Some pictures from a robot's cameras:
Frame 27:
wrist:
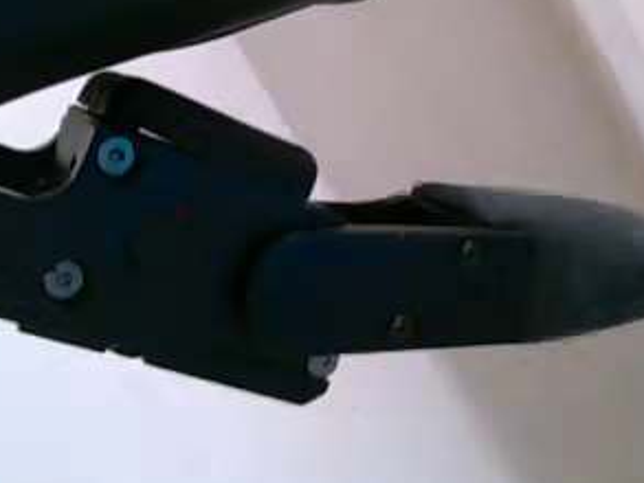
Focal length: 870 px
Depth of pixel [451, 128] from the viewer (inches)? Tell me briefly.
16.0 inches or so.
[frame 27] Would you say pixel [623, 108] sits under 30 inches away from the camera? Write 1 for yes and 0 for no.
1
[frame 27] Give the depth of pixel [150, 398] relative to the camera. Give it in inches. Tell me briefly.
Roughly 11.6 inches from the viewpoint.
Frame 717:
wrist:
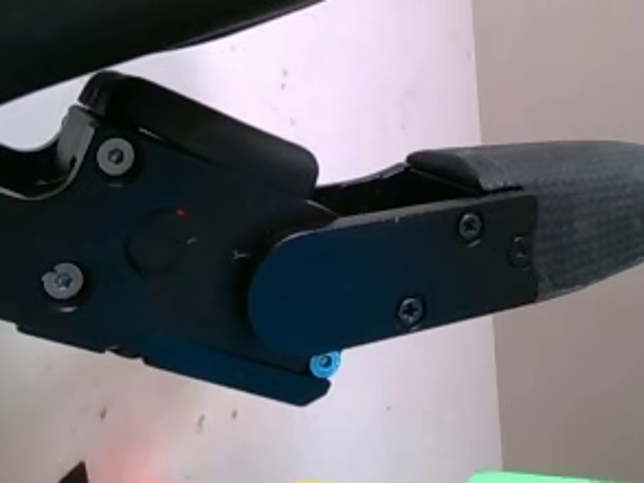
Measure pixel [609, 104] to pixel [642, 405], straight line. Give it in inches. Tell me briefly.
Looks like 8.9 inches.
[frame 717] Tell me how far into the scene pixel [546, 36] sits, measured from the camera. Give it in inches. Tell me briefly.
That's 21.5 inches.
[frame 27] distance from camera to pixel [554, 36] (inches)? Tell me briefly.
That's 15.4 inches.
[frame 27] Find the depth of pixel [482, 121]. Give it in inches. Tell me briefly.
15.9 inches, roughly.
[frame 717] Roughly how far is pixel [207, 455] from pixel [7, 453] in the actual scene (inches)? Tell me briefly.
roughly 3.4 inches
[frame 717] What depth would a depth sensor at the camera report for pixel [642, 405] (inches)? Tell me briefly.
24.9 inches.
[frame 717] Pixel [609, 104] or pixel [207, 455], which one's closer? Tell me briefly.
Pixel [207, 455] is closer.
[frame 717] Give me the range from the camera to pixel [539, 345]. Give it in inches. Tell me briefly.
Depth: 24.6 inches.
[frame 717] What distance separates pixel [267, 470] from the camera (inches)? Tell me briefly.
12.4 inches or so.
